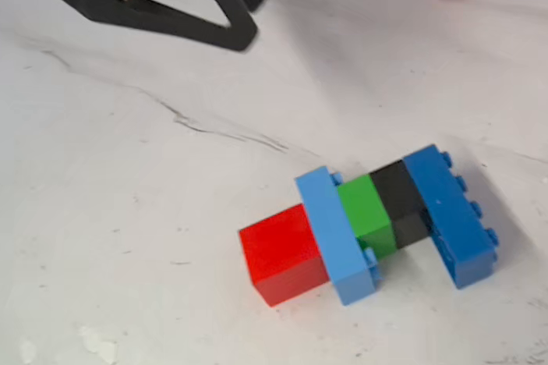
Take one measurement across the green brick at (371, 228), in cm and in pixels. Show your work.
Actual span: about 4.3 cm
Edges: (352, 180), (384, 257)
Span in pixels = sqrt((384 - 352)^2 + (257 - 180)^2) = 83 px
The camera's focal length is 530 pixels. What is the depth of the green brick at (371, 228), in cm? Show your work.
Distance from the camera = focal length * actual span / span in pixels = 530 * 4.3 / 83 = 27.5 cm
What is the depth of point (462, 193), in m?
0.272
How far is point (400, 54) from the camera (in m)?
0.364
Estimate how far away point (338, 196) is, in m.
0.288
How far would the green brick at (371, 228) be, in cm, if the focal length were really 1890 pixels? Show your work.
Distance from the camera = focal length * actual span / span in pixels = 1890 * 4.3 / 83 = 97.9 cm
